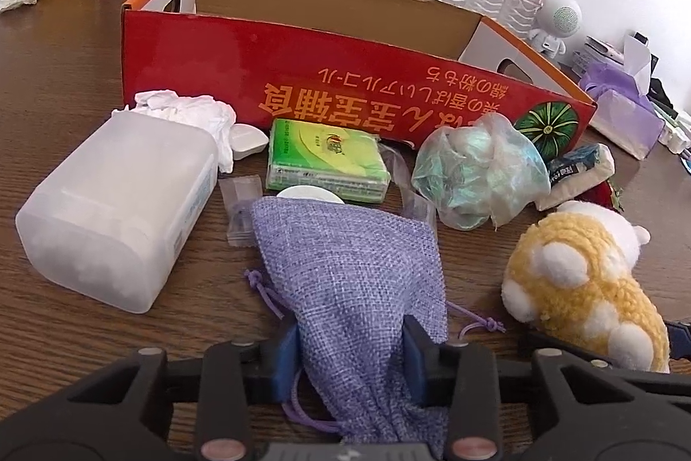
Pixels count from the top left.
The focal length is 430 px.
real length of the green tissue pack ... 7 cm.
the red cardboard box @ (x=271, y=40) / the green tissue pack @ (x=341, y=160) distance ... 8 cm.
